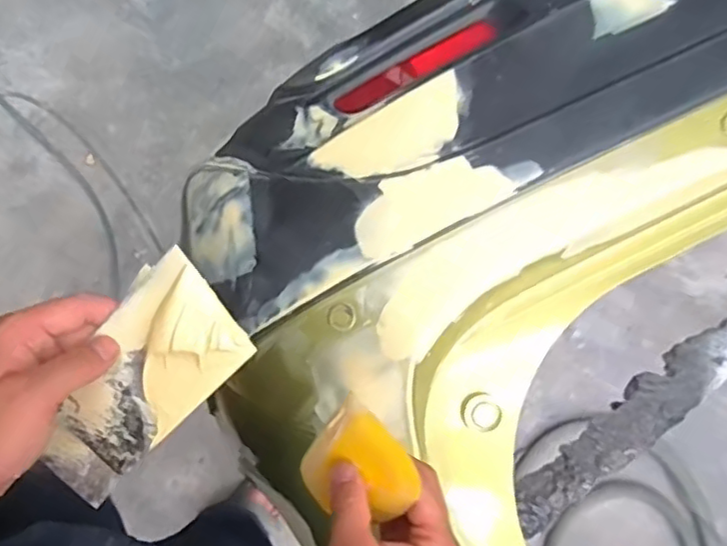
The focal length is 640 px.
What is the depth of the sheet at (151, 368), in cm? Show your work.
Endpoints: (40, 462), (214, 293)
True size ~ 14.6 cm
Size in the image = sqrt((214 - 40)**2 + (462 - 293)**2) = 243 px
Distance from the camera = focal length * true size / size in the image = 640 * 14.6 / 243 = 38.5 cm
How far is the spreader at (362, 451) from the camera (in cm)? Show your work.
Endpoints: (320, 433), (402, 515)
True size ~ 7.5 cm
Size in the image = sqrt((402 - 320)**2 + (515 - 433)**2) = 116 px
Distance from the camera = focal length * true size / size in the image = 640 * 7.5 / 116 = 41.4 cm
